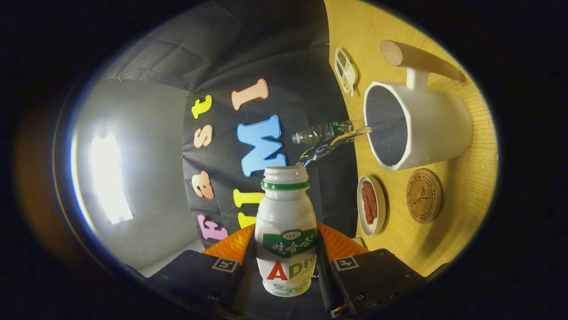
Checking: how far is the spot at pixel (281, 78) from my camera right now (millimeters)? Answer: Looking through the camera, the spot at pixel (281, 78) is about 762 millimeters away.
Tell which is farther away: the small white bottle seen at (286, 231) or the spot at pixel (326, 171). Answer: Of the small white bottle seen at (286, 231) and the spot at pixel (326, 171), the more distant from the viewpoint is the spot at pixel (326, 171).
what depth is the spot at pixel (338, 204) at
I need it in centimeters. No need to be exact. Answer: From the lens, the spot at pixel (338, 204) is about 65 centimeters away.
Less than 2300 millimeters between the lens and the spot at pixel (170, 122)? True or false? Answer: True
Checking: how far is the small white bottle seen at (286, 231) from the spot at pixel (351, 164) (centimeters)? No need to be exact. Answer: Going straight from the small white bottle seen at (286, 231) to the spot at pixel (351, 164) covers 63 centimeters.
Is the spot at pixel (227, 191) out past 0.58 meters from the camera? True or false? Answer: True
